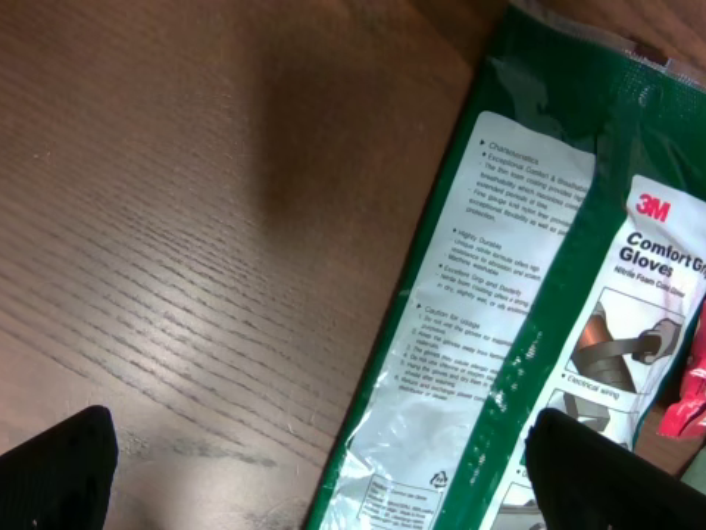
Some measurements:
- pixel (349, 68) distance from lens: 18.6 centimeters
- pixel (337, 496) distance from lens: 21.3 centimeters
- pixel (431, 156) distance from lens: 19.7 centimeters
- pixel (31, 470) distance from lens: 6.7 centimeters
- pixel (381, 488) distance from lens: 21.3 centimeters
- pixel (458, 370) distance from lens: 20.7 centimeters
